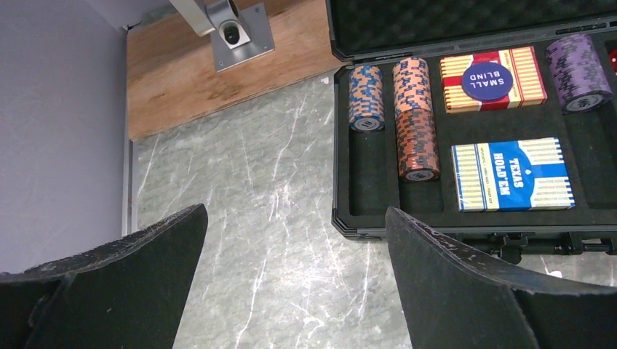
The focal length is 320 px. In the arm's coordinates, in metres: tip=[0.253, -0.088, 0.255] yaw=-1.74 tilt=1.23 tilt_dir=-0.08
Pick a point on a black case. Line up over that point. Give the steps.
Black case: pixel (382, 32)
Where the gripper would land: (352, 256)
Gap right in the picture ≈ 0.052 m
Gap up in the picture ≈ 0.258 m
Picture right, in the arm's axes = (cos(yaw), sin(yaw)) = (cos(-1.74), sin(-1.74)) = (-0.168, -0.986)
Picture up, in the arm's axes = (-sin(yaw), cos(yaw)) = (0.986, -0.168)
Move = gap right × picture right + gap up × picture up = 0.052 × (-0.168, -0.986) + 0.258 × (0.986, -0.168) = (0.246, -0.095) m
New position = tip + move = (0.253, -0.088) + (0.246, -0.095) = (0.499, -0.183) m
Distance to move = √(0.246² + (-0.095)²) = 0.264 m
Already lined up (within 0.02 m)? 0.264 ≥ 0.02, so no
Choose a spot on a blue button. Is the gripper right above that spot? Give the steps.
Blue button: pixel (487, 80)
Where the gripper would land: (352, 256)
Gap right in the picture ≈ 0.152 m
Gap up in the picture ≈ 0.167 m
Picture right, in the arm's axes = (cos(yaw), sin(yaw)) = (cos(-1.74), sin(-1.74)) = (-0.168, -0.986)
Picture up, in the arm's axes = (-sin(yaw), cos(yaw)) = (0.986, -0.168)
Move = gap right × picture right + gap up × picture up = 0.152 × (-0.168, -0.986) + 0.167 × (0.986, -0.168) = (0.139, -0.178) m
New position = tip + move = (0.253, -0.088) + (0.139, -0.178) = (0.392, -0.266) m
Distance to move = √(0.139² + (-0.178)²) = 0.226 m
Lined up (within 0.02 m)? 0.226 ≥ 0.02, so no
